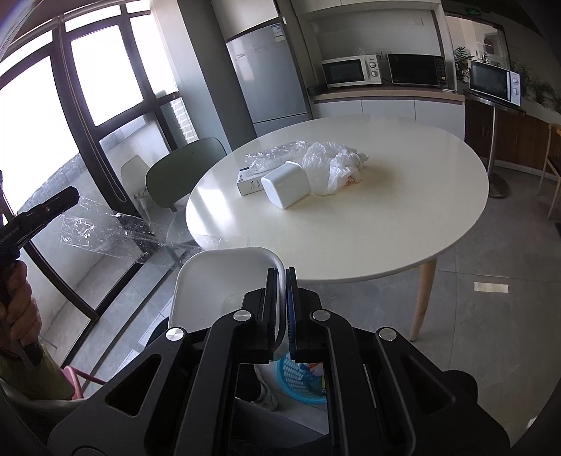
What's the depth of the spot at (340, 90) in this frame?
135.4 cm
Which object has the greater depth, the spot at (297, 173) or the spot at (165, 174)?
the spot at (165, 174)
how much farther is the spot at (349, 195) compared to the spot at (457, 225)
12.4 cm
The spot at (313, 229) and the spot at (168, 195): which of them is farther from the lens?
the spot at (168, 195)
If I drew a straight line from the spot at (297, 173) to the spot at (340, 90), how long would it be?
142.7 cm
